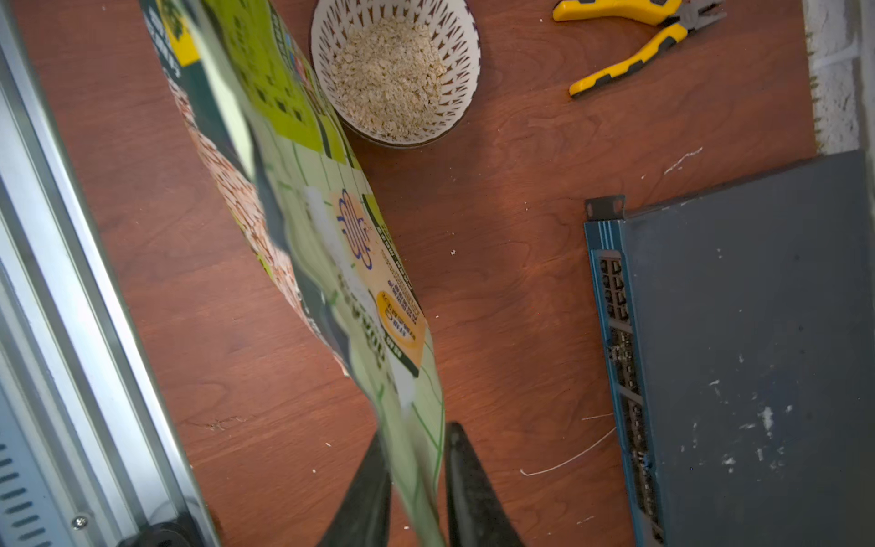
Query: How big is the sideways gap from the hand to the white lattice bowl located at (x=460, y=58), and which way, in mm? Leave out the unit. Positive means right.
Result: 26
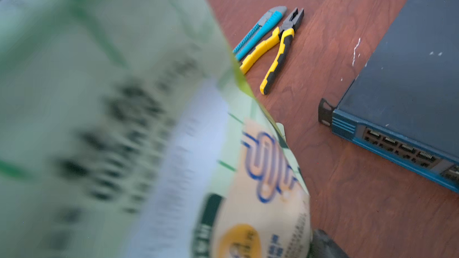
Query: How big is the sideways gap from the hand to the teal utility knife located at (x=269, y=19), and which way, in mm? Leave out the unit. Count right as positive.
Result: 42
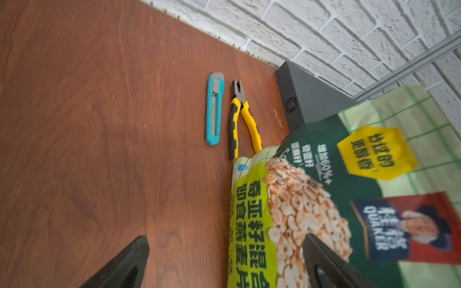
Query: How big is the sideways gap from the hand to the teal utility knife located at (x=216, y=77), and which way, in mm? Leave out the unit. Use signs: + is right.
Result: -21
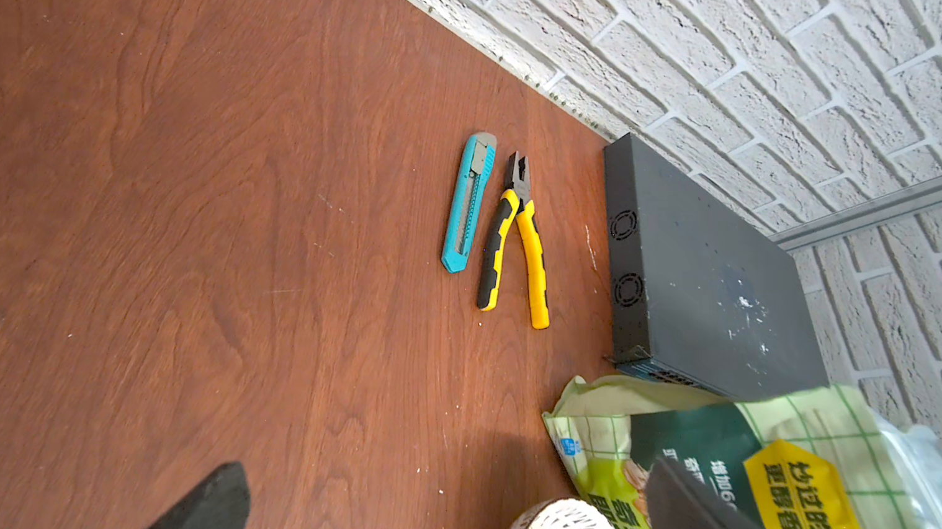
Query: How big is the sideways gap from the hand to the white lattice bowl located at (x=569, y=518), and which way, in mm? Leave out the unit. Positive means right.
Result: 85
